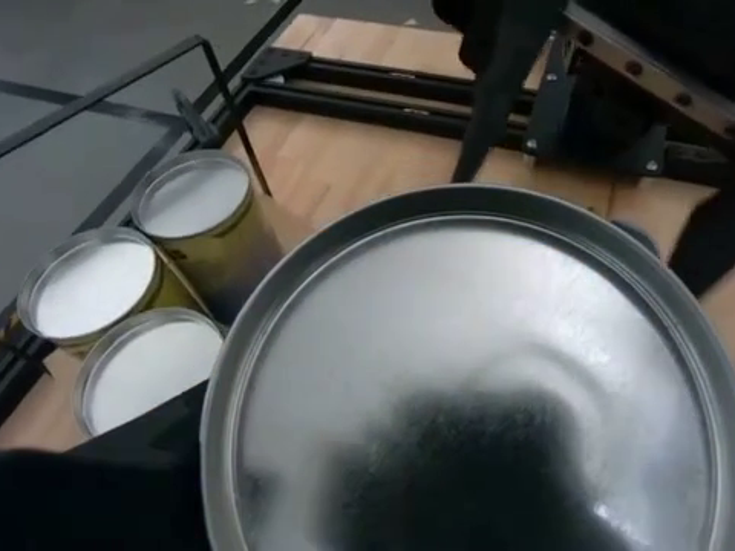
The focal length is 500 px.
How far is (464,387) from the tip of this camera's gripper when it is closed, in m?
0.04

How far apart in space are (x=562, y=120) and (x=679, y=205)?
0.424ft

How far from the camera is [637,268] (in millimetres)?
68

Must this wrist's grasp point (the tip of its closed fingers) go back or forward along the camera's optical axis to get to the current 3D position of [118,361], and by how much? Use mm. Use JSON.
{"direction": "forward", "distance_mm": 124}

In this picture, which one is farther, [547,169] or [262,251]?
[547,169]

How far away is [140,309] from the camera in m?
0.25

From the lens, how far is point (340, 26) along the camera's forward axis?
62.3 centimetres

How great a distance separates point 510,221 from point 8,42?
10.152ft

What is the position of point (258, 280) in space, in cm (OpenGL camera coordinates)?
(-6.8, -0.3, -32.1)

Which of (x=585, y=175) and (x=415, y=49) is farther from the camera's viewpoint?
(x=415, y=49)

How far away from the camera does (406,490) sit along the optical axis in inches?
2.56

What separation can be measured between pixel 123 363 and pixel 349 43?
49.1 centimetres

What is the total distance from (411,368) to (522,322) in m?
0.02

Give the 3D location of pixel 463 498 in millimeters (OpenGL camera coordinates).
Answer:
(13, -29, -63)

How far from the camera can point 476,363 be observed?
6.9 cm

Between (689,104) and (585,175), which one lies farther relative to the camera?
(585,175)

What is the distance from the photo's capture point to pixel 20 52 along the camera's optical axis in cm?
239.3

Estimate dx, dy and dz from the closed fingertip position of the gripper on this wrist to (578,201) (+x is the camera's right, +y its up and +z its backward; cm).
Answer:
(16.6, 8.6, -31.6)

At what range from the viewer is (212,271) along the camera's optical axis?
29.7 cm

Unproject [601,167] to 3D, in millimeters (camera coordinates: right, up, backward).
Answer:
(208, 96, -422)

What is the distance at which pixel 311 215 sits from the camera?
45.3 centimetres

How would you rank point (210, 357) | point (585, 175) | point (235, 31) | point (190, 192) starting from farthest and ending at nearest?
point (235, 31) > point (585, 175) > point (190, 192) > point (210, 357)

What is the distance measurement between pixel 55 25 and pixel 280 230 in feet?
9.16

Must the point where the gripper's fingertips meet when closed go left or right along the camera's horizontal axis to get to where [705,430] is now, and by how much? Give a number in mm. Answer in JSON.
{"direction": "right", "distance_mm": 28}

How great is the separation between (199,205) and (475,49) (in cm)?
16.8

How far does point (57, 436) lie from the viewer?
359 mm

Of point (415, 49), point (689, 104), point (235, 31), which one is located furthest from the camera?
point (235, 31)
